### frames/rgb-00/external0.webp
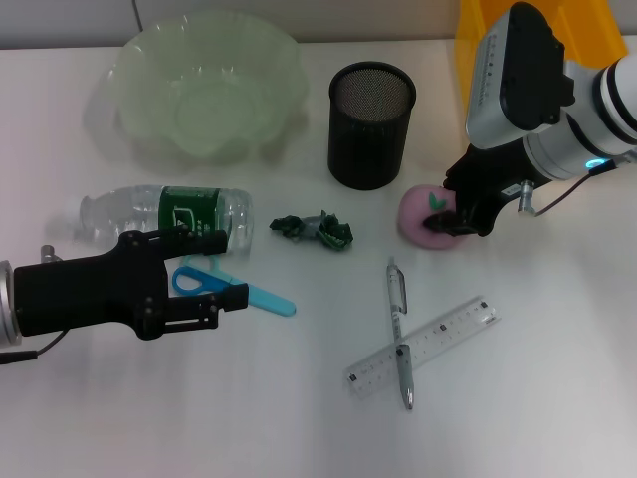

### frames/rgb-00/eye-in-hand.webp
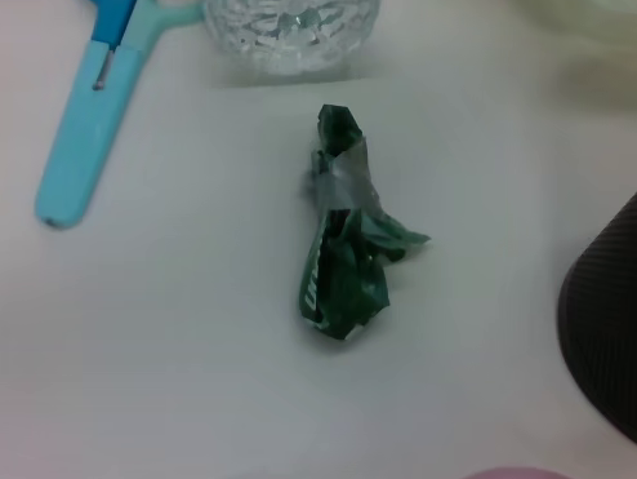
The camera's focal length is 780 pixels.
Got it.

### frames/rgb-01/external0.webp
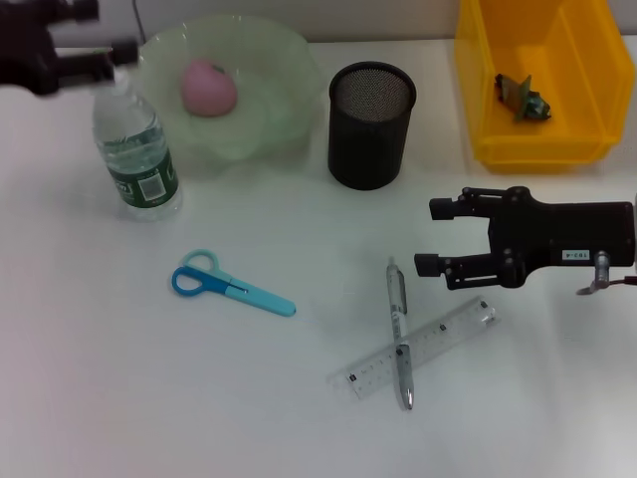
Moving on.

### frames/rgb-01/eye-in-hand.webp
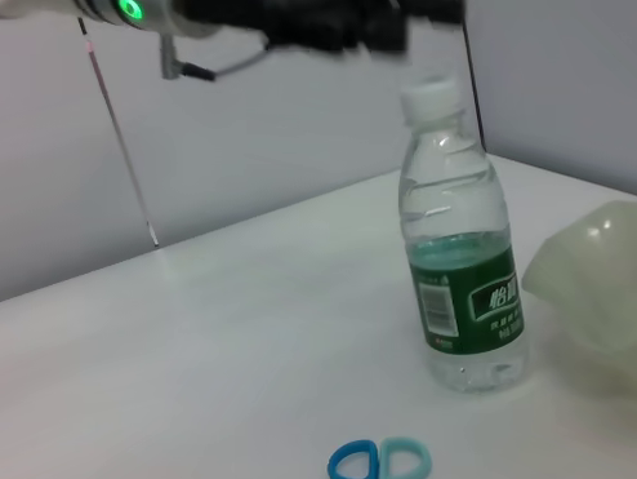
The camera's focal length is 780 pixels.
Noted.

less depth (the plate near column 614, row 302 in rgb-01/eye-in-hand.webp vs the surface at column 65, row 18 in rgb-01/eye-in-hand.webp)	the plate near column 614, row 302 in rgb-01/eye-in-hand.webp
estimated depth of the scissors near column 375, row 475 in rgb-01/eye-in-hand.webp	39.7 cm
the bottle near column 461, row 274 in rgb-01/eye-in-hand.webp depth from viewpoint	42.0 cm
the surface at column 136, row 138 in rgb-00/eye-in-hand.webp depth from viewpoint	25.9 cm
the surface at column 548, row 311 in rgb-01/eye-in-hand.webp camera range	52.3 cm
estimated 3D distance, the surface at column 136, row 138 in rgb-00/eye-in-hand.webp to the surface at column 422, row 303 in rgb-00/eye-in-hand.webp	10.8 cm
